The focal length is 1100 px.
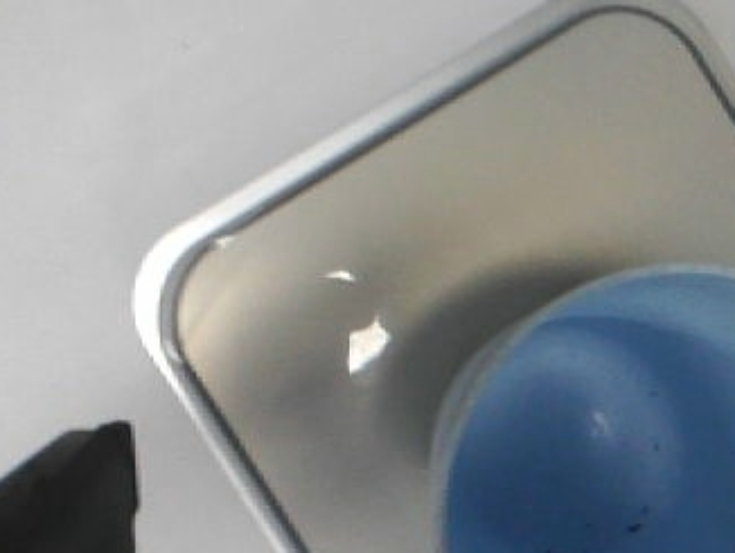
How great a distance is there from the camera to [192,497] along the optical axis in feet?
0.868

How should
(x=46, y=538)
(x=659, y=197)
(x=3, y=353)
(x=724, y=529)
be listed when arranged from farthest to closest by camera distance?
(x=3, y=353), (x=659, y=197), (x=724, y=529), (x=46, y=538)

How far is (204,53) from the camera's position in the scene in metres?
0.266

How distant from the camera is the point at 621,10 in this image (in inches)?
9.44

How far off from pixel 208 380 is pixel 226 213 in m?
0.037

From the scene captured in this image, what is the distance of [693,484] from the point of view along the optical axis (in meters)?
0.228

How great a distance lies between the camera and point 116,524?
112mm

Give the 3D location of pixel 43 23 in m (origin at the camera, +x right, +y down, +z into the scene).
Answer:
(-0.076, -0.059, 0.264)

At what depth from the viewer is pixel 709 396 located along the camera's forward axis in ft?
0.715

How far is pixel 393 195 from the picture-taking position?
0.234 metres

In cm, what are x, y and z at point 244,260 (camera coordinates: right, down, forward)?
(-2.5, -0.3, 23.2)

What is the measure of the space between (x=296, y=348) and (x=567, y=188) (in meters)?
0.067

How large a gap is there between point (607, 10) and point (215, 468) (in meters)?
0.139

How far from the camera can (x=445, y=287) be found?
0.232 m

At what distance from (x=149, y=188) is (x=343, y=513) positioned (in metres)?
0.091

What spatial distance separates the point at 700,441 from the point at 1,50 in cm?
18.0

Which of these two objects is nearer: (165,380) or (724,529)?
(724,529)

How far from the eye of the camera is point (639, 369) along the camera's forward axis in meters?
0.234

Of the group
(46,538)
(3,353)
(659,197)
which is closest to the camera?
(46,538)

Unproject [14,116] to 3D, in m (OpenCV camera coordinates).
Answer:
(-0.082, -0.037, 0.264)

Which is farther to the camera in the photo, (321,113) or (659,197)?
(321,113)

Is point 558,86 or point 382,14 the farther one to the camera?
point 382,14

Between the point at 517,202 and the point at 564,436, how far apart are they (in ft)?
0.176
